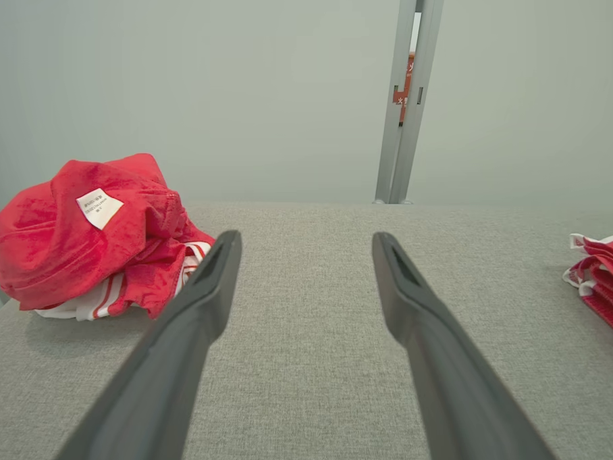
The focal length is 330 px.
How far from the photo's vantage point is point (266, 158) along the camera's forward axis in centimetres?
74.9

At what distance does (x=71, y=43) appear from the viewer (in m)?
0.619

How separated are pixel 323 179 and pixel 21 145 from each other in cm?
69.8

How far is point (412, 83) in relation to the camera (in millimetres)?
683

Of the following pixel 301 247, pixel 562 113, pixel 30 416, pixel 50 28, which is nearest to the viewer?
pixel 30 416

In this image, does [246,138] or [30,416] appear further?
[246,138]

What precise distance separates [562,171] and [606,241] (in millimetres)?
594

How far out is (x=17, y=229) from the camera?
21.7 centimetres

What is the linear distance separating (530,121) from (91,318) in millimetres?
868

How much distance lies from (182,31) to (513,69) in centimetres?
66.9

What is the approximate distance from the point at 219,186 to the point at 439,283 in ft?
1.939

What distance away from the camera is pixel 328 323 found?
0.887ft

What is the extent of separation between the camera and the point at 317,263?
34.0 cm

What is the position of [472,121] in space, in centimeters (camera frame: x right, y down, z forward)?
(36.2, -23.6, 72.3)

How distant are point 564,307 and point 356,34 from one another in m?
0.580

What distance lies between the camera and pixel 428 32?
63.9 centimetres

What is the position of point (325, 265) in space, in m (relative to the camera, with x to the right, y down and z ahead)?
(0.019, 0.036, 0.336)

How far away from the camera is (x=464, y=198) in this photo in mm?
813

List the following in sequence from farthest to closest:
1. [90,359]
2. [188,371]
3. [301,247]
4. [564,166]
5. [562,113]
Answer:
[564,166]
[562,113]
[301,247]
[90,359]
[188,371]

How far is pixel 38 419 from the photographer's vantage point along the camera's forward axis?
201 mm

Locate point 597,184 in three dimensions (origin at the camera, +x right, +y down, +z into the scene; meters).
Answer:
(0.712, -0.111, 0.802)

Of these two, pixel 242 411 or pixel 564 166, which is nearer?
pixel 242 411

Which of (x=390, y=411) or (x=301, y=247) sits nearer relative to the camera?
(x=390, y=411)
